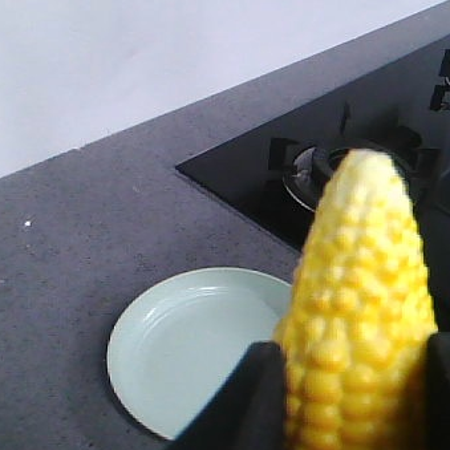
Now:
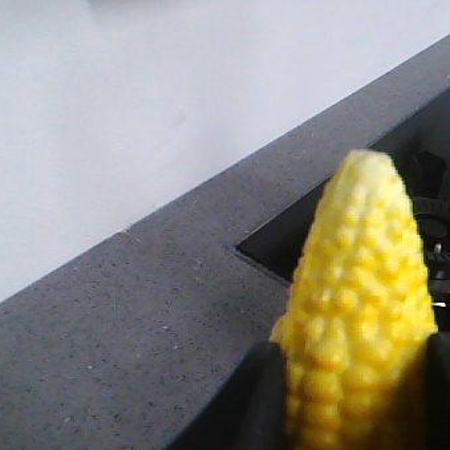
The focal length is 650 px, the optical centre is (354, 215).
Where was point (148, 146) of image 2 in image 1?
[100, 75]
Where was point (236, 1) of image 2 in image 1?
out of view
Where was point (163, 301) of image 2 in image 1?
[102, 203]
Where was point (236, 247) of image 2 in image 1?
[175, 167]
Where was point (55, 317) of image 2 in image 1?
[7, 207]
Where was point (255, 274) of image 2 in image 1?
[188, 188]
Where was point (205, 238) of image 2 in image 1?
[149, 158]
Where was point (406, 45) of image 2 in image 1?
[372, 16]
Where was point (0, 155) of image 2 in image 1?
out of view
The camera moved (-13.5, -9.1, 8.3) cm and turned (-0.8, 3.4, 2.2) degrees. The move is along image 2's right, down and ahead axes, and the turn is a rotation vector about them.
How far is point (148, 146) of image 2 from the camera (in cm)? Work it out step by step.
In image 1: (100, 75)
Lens distortion: small
Without the rotation = (100, 75) rotated by (0.8, -3.4, -2.2) degrees = (48, 73)
Disparity in x = 48 − 148 = -100 px
Pixels from centre = 48 − 354 = -306 px
Depth = (focal length × move right − pixels from centre × move ahead) ÷ disparity = (650 × (-13.5) − (-306) × 8.3) ÷ (-100) = (-8775 − (-2539.8)) ÷ (-100) = -6235.2 ÷ (-100) = 62.4 cm
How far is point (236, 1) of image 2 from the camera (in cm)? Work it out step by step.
In image 1: out of view, so can't triangulate
Estimated depth ≈ 65.6 cm
